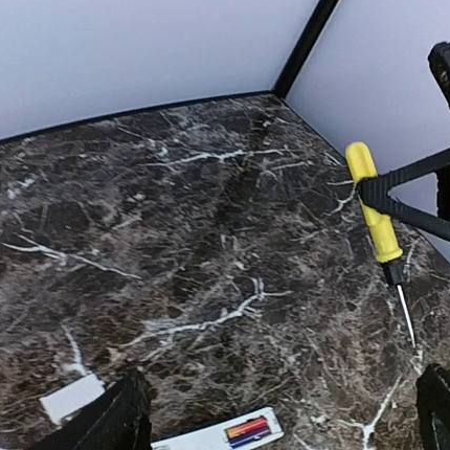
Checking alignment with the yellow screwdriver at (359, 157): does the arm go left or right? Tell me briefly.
To grasp the yellow screwdriver at (359, 157), the jaws have to slide right.

